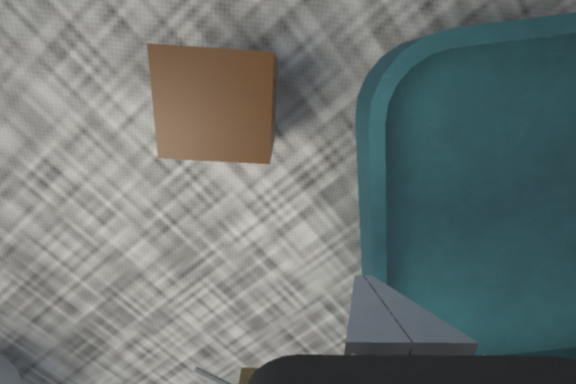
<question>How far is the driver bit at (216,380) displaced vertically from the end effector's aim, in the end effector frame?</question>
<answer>down by 4.6 inches</answer>
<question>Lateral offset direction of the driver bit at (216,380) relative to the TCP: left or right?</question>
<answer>left</answer>
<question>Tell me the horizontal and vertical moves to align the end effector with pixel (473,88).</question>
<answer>right by 2.3 inches, up by 3.1 inches</answer>
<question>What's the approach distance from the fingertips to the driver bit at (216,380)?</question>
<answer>1.7 inches</answer>
